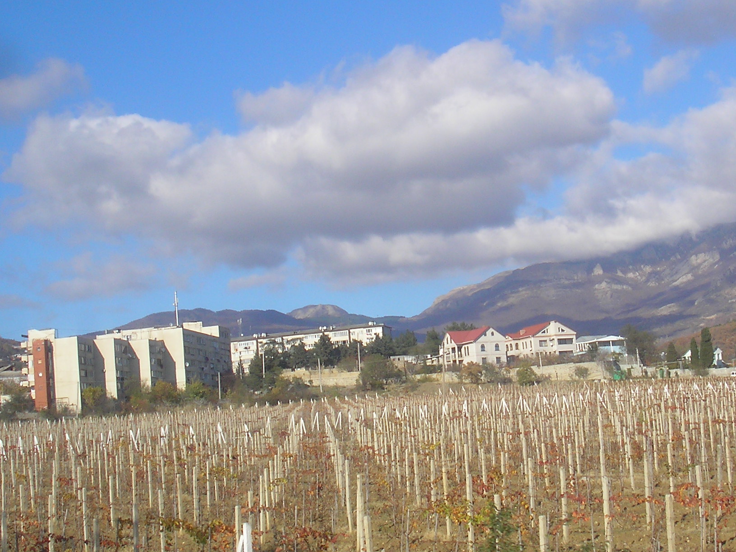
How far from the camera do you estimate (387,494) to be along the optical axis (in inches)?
753

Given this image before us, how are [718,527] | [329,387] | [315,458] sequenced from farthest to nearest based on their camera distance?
[329,387], [315,458], [718,527]

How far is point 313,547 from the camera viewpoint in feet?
46.8

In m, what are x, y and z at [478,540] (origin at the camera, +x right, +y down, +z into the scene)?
(1.71, 4.05, 12.96)

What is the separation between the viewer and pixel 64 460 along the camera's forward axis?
29.5 metres

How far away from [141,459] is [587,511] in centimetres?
1648

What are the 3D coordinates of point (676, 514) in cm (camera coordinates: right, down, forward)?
(561, 434, 1504)

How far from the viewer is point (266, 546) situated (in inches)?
573

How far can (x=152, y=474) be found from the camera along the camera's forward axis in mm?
24214

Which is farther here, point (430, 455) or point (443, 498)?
point (430, 455)

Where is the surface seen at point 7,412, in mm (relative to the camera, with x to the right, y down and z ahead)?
(-26946, 10209, 65495)

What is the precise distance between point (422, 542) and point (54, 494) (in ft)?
26.5

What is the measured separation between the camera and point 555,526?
13617 mm

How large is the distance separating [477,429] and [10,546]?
17.7m

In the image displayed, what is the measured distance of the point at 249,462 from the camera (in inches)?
938

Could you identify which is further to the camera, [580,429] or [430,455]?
[580,429]

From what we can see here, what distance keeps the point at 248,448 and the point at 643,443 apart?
12.3m

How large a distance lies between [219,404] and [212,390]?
13587 millimetres

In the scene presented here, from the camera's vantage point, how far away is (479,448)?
76.0 feet

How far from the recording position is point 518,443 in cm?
2608

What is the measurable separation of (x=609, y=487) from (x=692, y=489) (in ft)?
5.61

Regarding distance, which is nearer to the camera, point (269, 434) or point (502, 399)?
point (269, 434)

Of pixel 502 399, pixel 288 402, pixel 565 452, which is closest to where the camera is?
pixel 565 452
